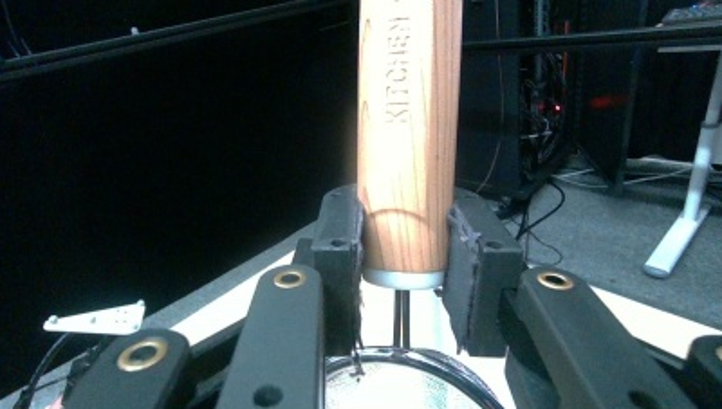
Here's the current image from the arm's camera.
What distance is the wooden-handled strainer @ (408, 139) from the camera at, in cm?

It's 9.1 cm away.

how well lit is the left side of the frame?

very dark, almost black

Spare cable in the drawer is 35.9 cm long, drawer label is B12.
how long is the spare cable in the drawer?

The spare cable is 35.9 cm long.

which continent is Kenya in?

Kenya is in Africa.

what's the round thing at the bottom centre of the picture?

a mesh strainer

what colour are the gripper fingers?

black

